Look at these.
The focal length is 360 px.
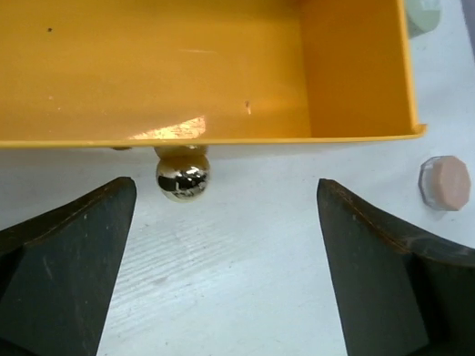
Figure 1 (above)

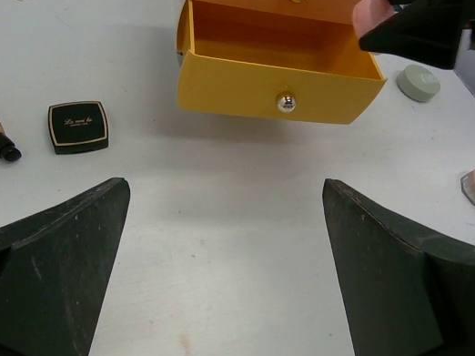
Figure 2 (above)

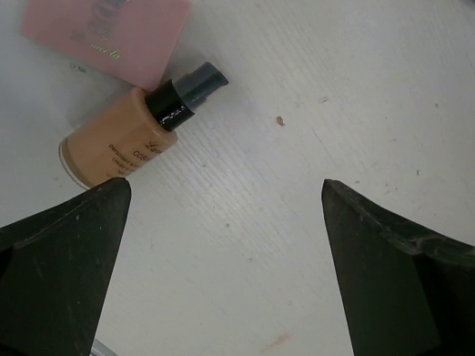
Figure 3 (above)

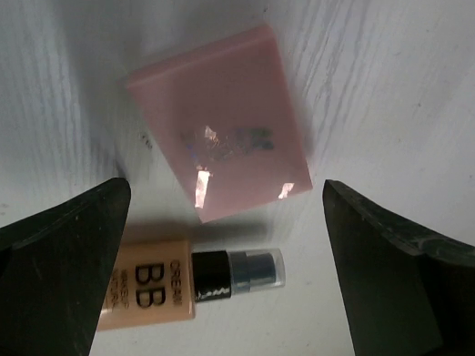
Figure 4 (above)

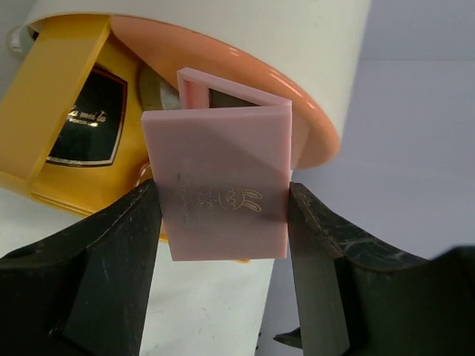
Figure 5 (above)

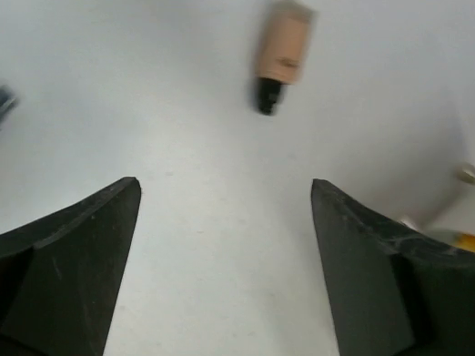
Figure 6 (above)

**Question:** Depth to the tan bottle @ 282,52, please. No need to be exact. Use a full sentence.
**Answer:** The distance from the camera to the tan bottle @ 282,52 comes out to 31 cm.

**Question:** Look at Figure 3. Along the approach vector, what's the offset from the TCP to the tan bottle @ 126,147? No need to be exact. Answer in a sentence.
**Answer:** Along where the gripper points, the separation between its tips and the tan bottle @ 126,147 is 3 cm.

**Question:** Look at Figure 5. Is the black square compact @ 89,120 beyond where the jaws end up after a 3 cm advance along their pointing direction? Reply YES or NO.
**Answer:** YES

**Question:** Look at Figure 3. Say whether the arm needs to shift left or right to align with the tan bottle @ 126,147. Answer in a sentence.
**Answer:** The side of the gripper that the tan bottle @ 126,147 is on is the left.

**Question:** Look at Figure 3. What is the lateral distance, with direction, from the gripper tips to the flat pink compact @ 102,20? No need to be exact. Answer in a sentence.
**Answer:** The left/right gap between the gripper fingers and the flat pink compact @ 102,20 measures 7 cm left.

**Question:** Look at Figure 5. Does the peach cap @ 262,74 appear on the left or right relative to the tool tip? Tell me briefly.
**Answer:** The peach cap @ 262,74 lies to the gripper's right.

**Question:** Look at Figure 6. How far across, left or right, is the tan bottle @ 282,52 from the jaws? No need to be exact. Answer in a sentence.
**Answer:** I need to move sideways to line up with the tan bottle @ 282,52, and the move is 4 cm right.

